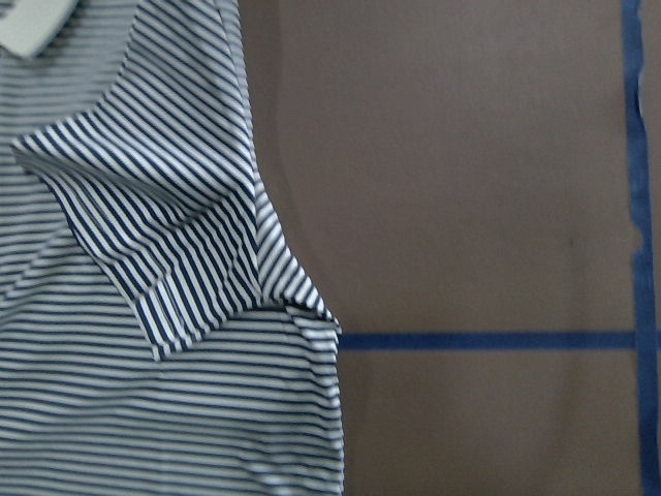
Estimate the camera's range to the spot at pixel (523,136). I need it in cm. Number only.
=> 25.6
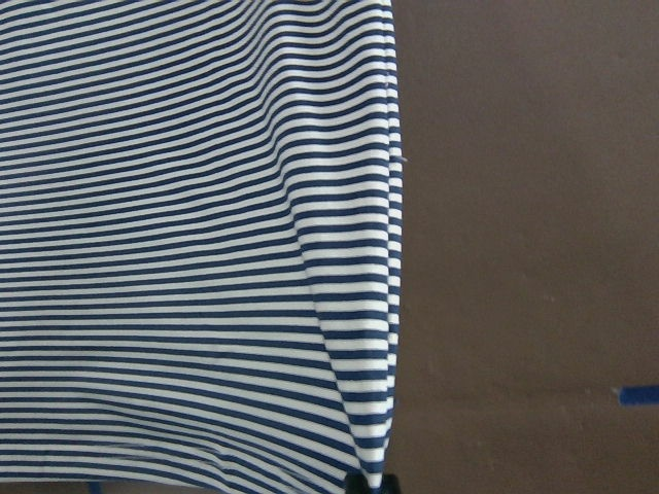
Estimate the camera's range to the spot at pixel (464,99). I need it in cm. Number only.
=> 24.9
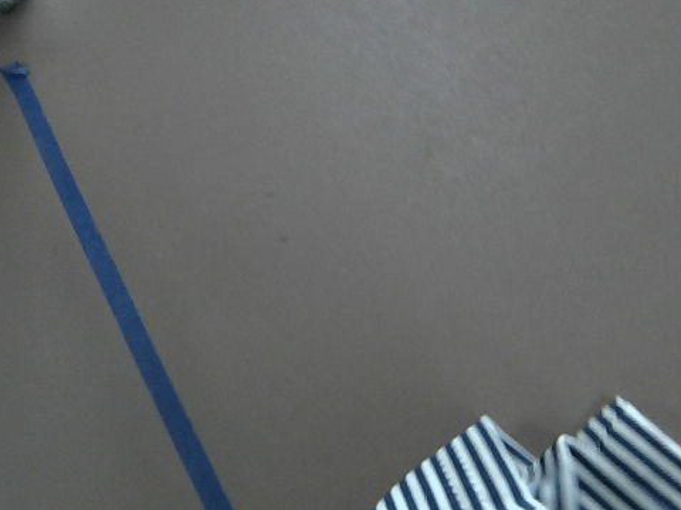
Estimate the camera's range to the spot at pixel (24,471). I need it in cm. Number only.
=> 26.4
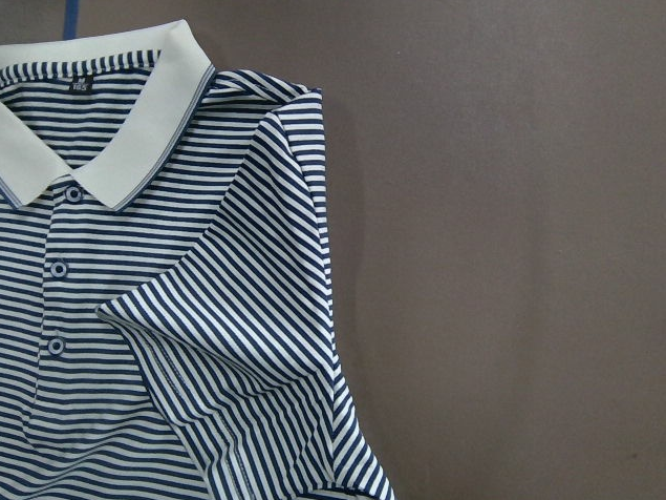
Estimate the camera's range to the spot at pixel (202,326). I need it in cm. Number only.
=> 28.0
